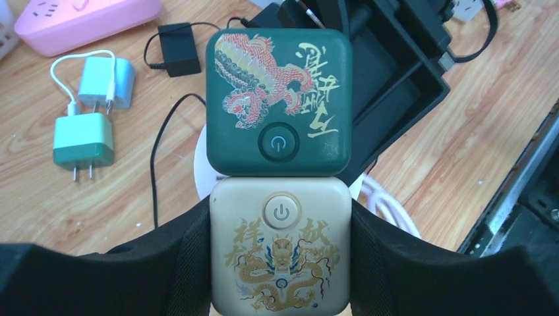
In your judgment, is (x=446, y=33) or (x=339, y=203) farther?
(x=446, y=33)

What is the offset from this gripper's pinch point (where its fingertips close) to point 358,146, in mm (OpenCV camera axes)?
(42, -27, 9)

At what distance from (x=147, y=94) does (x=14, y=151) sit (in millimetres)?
128

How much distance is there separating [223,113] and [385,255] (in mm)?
72

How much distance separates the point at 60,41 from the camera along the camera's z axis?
0.282 m

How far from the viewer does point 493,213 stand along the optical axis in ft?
0.999

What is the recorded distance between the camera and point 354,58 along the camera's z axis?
0.151 meters

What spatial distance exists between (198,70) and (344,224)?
0.261m

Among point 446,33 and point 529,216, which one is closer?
point 446,33

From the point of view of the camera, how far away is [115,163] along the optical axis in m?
0.270

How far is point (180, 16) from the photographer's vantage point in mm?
335

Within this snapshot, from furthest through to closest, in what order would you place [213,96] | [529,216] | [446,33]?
[529,216] > [446,33] > [213,96]

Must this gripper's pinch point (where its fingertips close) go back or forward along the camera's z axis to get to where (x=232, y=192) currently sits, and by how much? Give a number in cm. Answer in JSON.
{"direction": "back", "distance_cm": 4.2}

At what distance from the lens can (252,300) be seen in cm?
10.9

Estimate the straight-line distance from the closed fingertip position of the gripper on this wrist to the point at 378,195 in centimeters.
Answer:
16.8

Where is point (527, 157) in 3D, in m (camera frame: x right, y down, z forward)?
(0.286, -0.005, 0.332)

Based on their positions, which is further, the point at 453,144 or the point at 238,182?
the point at 453,144

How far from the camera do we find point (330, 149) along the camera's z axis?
0.106m

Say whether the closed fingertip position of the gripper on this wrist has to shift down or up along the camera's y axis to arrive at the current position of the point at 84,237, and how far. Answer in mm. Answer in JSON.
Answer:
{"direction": "down", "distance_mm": 48}

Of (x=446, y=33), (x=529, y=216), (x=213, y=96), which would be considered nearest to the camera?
(x=213, y=96)

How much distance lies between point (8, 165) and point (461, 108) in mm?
479

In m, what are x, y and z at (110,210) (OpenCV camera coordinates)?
(-0.158, 0.045, 0.256)

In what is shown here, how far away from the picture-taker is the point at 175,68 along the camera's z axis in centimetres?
29.5

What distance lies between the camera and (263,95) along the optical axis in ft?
0.344

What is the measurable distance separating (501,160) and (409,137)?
0.114m

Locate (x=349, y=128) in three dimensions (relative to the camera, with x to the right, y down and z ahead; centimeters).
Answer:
(2.4, -1.2, 10.7)

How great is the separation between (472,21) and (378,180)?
0.287 meters
